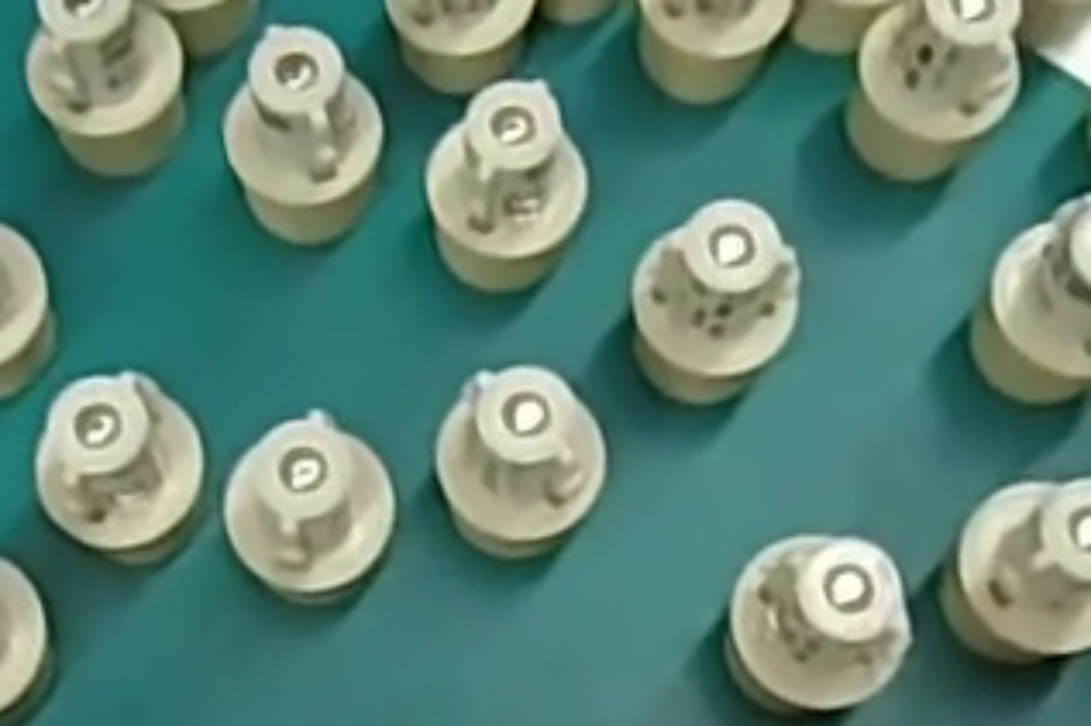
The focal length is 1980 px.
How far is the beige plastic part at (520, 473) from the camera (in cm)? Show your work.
Edges: (520, 365), (520, 559)
True size ≈ 2.8 cm
Apparent size = 559 − 365 = 194 px
Depth = focal length × true size ÷ apparent size = 1980 × 2.8 ÷ 194 = 28.6 cm
